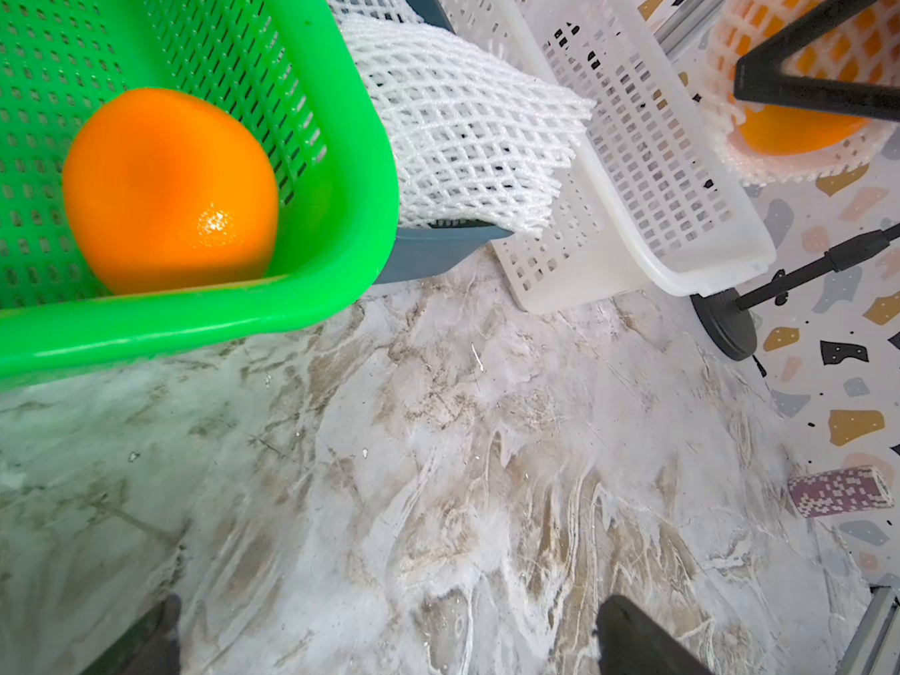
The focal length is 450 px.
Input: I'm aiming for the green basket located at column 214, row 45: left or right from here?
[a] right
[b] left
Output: [b]
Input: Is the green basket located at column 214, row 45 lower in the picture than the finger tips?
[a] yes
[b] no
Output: [b]
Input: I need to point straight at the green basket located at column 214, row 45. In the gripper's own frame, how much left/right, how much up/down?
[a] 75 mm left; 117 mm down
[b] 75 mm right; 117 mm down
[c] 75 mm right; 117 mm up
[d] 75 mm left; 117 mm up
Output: [d]
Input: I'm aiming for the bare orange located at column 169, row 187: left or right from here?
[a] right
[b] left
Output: [b]
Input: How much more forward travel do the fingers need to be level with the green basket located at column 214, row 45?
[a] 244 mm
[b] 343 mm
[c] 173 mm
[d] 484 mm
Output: [c]
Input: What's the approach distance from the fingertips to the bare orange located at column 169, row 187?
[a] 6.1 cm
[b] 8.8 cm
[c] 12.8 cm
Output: [b]
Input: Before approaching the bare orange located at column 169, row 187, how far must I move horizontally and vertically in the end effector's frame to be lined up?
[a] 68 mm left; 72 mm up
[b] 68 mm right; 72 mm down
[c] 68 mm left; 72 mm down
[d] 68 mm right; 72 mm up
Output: [a]
